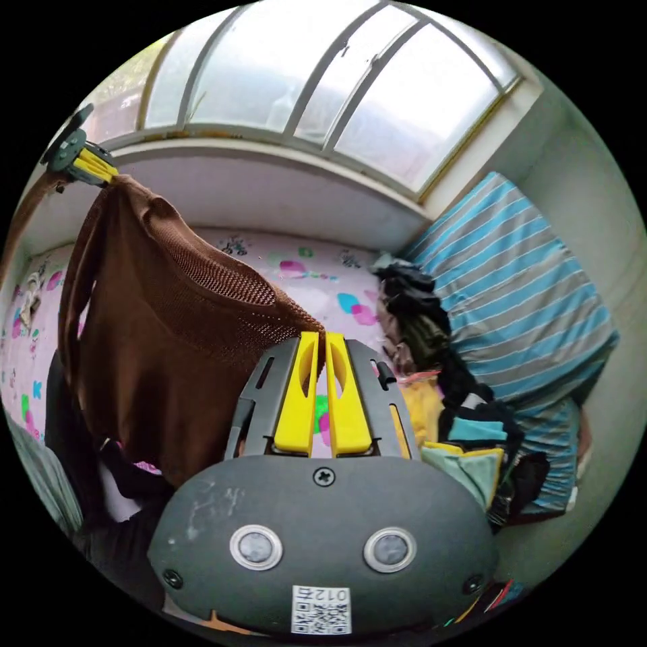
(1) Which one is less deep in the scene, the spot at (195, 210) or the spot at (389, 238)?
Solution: The spot at (195, 210).
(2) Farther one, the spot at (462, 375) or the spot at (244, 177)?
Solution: The spot at (462, 375).
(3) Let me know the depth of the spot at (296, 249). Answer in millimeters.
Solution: Roughly 1072 mm.
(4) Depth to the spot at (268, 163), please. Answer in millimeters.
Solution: Roughly 684 mm.
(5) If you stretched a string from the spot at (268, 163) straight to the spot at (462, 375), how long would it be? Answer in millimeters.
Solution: Roughly 1554 mm.
